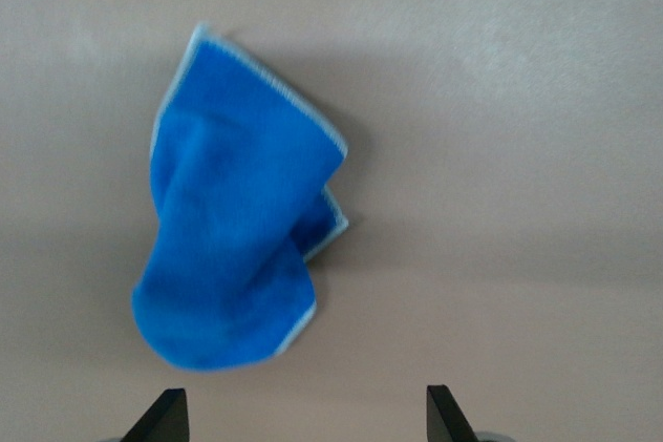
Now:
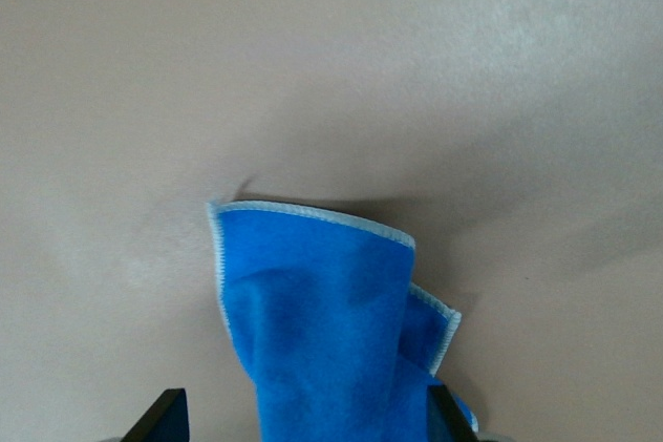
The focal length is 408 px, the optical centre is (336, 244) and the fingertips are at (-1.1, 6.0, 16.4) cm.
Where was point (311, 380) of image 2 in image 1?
[218, 213]
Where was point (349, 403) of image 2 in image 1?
[243, 243]
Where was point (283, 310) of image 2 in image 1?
[218, 151]
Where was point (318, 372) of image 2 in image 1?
[227, 210]
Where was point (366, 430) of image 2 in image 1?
[246, 269]
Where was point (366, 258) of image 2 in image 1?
[307, 146]
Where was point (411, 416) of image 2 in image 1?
[277, 278]
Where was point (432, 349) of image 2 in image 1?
[312, 241]
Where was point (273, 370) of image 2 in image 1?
[188, 193]
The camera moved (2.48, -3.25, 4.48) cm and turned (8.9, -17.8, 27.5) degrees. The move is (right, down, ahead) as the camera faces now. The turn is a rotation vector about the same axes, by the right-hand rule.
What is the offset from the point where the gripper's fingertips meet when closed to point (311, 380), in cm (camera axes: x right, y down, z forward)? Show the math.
Match in image 1: (218, 213)
Lens distortion: small
With the camera's turn undone = (218, 213) rotated by (-8.9, 17.8, -27.5) degrees = (357, 301)
Disparity in y = 301 - 380 = -79 px
Pixels from centre = 301 - 244 = 57 px
Depth = (focal length * move down - pixels from centre * move ahead) / disparity = (408 * (-3.25) - 57 * 4.48) / (-79) = (-1326 - 255.36) / (-79) = -1581.36 / (-79) = 20.0 cm
Right of the camera = (x - centre x) * depth / focal length = (311 - 336) * 20.0 / 408 = -1.2 cm
Down from the camera = (y - centre y) * depth / focal length = (380 - 244) * 20.0 / 408 = 6.7 cm
From the fingertips = (right, down, depth) - fingertips = (-1.2, 6.7, 20.0) - (-1.1, 6.0, 16.4) = (-0.1, 0.7, 3.6) cm
Is that point where the fingertips would close? no
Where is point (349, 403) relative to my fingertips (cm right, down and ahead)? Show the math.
Match in image 1: (243, 243)
Lens distortion: small
With the camera's turn undone = (243, 243) rotated by (-8.9, 17.8, -27.5) degrees = (392, 318)
Disparity in y = 318 - 403 = -85 px
Pixels from centre = 318 - 244 = 74 px
Depth = (focal length * move down - pixels from centre * move ahead) / disparity = (408 * (-3.25) - 74 * 4.48) / (-85) = (-1326 - 331.52) / (-85) = -1657.52 / (-85) = 19.5 cm
Right of the camera = (x - centre x) * depth / focal length = (349 - 336) * 19.5 / 408 = 0.6 cm
Down from the camera = (y - centre y) * depth / focal length = (403 - 244) * 19.5 / 408 = 7.6 cm
From the fingertips = (right, down, depth) - fingertips = (0.6, 7.6, 19.5) - (-1.1, 6.0, 16.4) = (1.7, 1.6, 3.1) cm
Is that point where the fingertips would close? no
